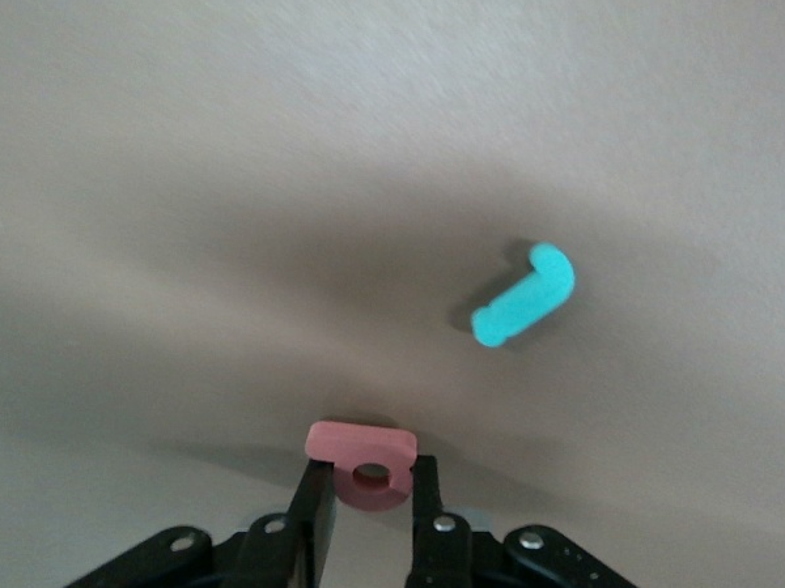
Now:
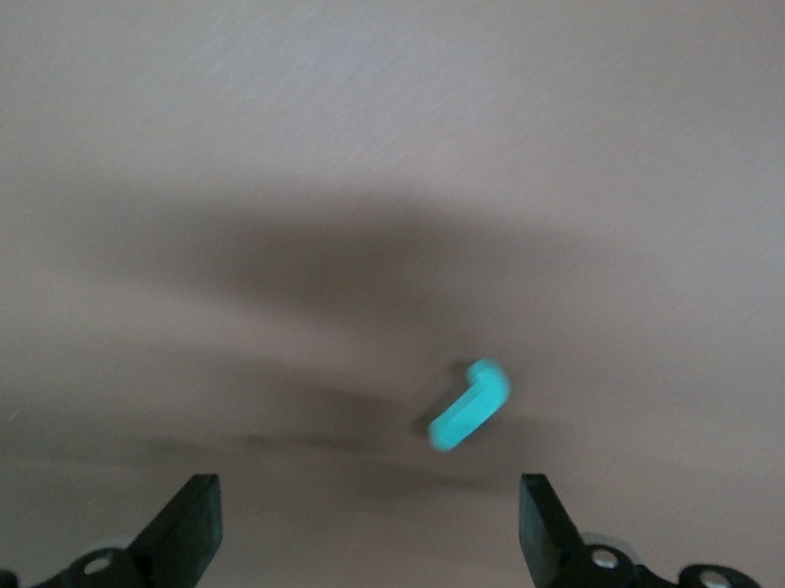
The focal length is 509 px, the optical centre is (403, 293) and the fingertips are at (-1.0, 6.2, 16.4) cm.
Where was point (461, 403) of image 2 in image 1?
[516, 289]
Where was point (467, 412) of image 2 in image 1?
[522, 301]
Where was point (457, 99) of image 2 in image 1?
out of view
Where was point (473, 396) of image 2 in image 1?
[532, 281]
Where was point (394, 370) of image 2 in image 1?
[438, 236]
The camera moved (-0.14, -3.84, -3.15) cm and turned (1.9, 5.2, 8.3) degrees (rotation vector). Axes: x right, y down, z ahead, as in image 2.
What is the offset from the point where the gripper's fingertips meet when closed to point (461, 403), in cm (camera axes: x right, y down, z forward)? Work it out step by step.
Match in image 1: (516, 289)
Lens distortion: small
Corrected for the turn = (516, 289) rotated by (-1.9, -5.2, -8.3) degrees = (468, 293)
Shift in y = 293 - 403 = -110 px
Pixels from centre = 293 - 293 = 0 px
Depth = (focal length · move down - pixels from centre · move ahead) / shift = (509 · (-3.84) - 0 · (-3.15)) / (-110) = (-1954.56 - 0) / (-110) = -1954.56 / (-110) = 17.8 cm
Right of the camera = (x - centre x) · depth / focal length = (461 - 403) · 17.8 / 509 = 2.0 cm
Down from the camera = (y - centre y) · depth / focal length = (403 - 293) · 17.8 / 509 = 3.8 cm
From the fingertips = (right, down, depth) - fingertips = (2.0, 3.8, 17.8) - (-1.0, 6.2, 16.4) = (3.0, -2.4, 1.4) cm
Would closing now pinch that exact spot? no
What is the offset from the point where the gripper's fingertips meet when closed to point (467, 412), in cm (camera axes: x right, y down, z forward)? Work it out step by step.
Match in image 1: (522, 301)
Lens distortion: small
Corrected for the turn = (522, 301) rotated by (-1.9, -5.2, -8.3) degrees = (475, 304)
Shift in y = 304 - 412 = -108 px
Pixels from centre = 304 - 293 = 11 px
Depth = (focal length · move down - pixels from centre · move ahead) / shift = (509 · (-3.84) - 11 · (-3.15)) / (-108) = (-1954.56 - (-34.65)) / (-108) = -1919.91 / (-108) = 17.8 cm
Right of the camera = (x - centre x) · depth / focal length = (467 - 403) · 17.8 / 509 = 2.2 cm
Down from the camera = (y - centre y) · depth / focal length = (412 - 293) · 17.8 / 509 = 4.2 cm
From the fingertips = (right, down, depth) - fingertips = (2.2, 4.2, 17.8) - (-1.0, 6.2, 16.4) = (3.2, -2.0, 1.4) cm
Would closing now pinch that exact spot? no
